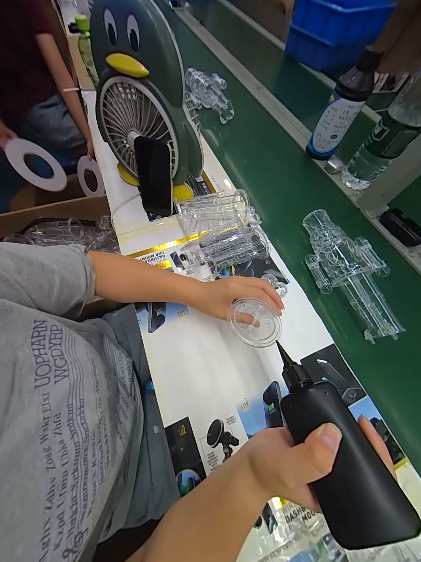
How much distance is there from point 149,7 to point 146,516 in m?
0.82

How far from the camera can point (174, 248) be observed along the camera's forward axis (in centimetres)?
42.1

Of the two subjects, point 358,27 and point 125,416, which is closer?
point 125,416

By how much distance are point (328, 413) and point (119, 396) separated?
343mm

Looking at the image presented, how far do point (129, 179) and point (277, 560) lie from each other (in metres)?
0.75

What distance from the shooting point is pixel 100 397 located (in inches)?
10.10

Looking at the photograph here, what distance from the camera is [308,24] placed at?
75.8cm

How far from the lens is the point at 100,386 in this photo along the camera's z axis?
10.49 inches

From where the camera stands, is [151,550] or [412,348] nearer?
[151,550]

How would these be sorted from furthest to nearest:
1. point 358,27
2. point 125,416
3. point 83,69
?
point 83,69
point 358,27
point 125,416

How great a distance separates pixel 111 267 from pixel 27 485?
0.848 feet

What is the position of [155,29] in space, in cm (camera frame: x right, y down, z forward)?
(-7.8, -35.8, 26.1)

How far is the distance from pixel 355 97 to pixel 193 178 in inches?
17.11

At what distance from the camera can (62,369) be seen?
0.23 m

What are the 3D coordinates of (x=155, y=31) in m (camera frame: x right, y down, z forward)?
(-0.078, -0.355, 0.262)

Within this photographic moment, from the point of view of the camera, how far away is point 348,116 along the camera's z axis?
0.48m

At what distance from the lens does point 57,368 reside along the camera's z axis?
8.83 inches

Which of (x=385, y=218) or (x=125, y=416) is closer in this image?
(x=125, y=416)

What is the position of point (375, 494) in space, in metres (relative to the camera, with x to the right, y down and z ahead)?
(0.111, 0.143, 0.123)

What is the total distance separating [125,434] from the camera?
29.7 centimetres

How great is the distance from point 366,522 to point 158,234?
1.513ft

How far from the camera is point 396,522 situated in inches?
4.51

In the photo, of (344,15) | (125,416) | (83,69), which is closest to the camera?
(125,416)
